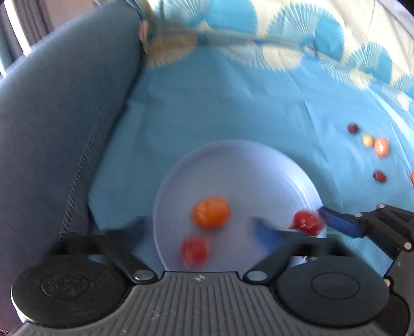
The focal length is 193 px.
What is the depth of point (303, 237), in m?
0.09
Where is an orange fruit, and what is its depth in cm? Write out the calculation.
Location: (211, 212)
Opposite edges: (192, 221), (229, 206)
Size in pixels = √((229 - 192)² + (221 - 206)²) = 40 px
True size ≈ 4.2 cm
Distance from the camera = focal length · true size / size in pixels = 193 · 4.2 / 40 = 20.3 cm
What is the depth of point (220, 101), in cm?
32.0
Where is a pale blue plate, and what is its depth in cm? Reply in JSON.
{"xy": [233, 165], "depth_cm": 24.2}
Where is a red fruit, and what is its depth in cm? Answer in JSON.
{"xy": [194, 251], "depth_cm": 17.1}
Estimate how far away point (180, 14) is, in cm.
35.3
